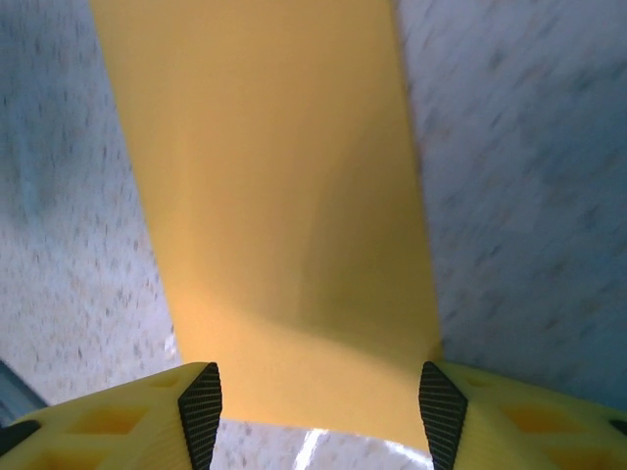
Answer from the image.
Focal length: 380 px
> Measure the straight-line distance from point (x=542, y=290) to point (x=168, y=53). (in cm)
12.0 cm
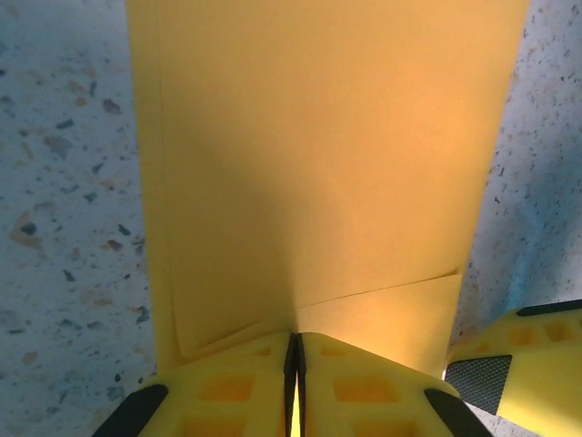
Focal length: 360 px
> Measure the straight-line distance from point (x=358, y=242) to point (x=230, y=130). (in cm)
4.6 cm
